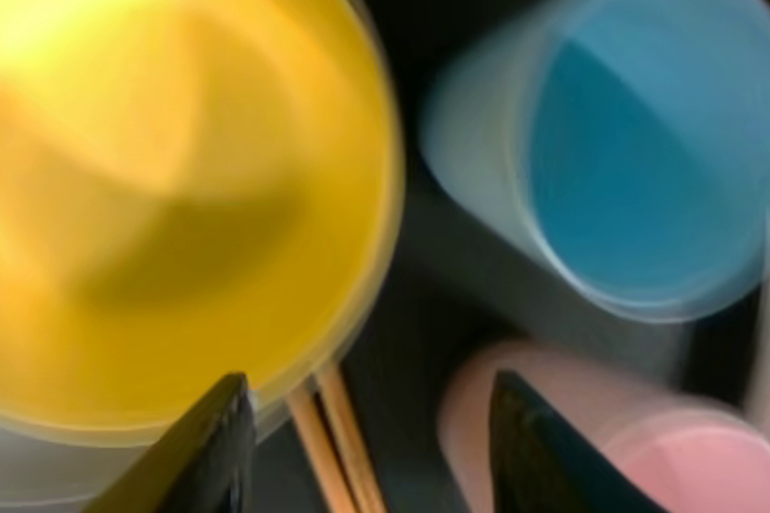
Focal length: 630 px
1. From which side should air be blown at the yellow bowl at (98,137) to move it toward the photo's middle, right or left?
Left.
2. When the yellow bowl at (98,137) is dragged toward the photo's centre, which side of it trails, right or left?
Left.
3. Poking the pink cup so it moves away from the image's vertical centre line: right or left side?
Left.
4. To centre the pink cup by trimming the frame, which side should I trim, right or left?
Left.
